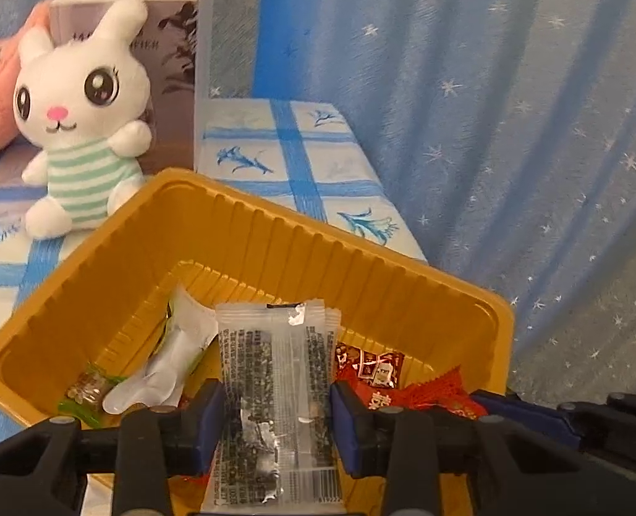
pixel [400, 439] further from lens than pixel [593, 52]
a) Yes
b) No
b) No
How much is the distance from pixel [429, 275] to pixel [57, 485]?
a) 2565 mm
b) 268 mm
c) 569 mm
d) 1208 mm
b) 268 mm
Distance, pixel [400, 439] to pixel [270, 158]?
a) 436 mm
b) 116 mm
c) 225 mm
a) 436 mm
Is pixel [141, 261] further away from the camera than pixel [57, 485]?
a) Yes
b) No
a) Yes
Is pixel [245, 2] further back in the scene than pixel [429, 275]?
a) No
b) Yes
b) Yes
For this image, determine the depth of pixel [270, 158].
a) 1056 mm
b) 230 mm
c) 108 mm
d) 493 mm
d) 493 mm
